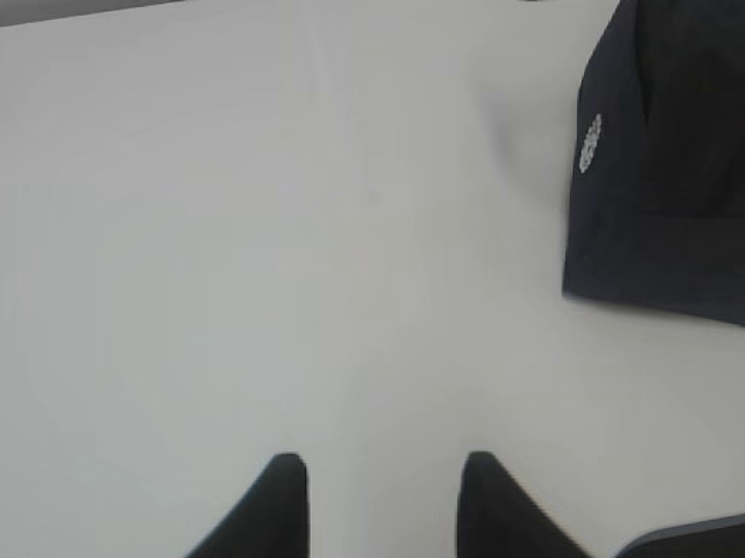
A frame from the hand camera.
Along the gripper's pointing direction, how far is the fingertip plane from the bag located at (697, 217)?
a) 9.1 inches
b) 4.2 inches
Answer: a
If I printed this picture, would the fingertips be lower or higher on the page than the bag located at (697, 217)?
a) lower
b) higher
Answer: a
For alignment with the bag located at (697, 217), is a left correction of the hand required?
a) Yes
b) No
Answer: b
